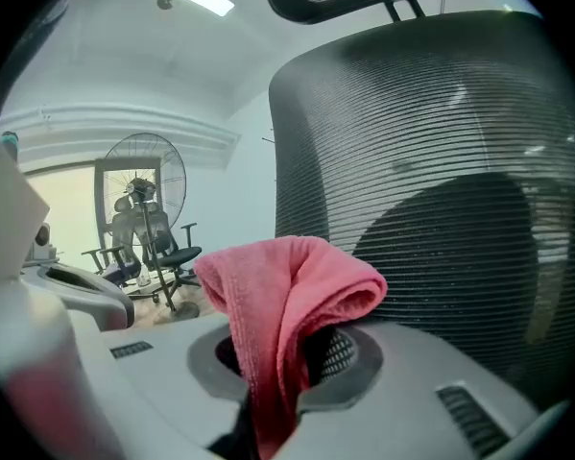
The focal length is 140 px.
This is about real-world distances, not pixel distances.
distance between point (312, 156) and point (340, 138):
3cm
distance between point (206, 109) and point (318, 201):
287cm
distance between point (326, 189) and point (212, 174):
262cm
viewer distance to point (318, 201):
12cm
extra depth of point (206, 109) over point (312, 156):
164cm
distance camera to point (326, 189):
12cm
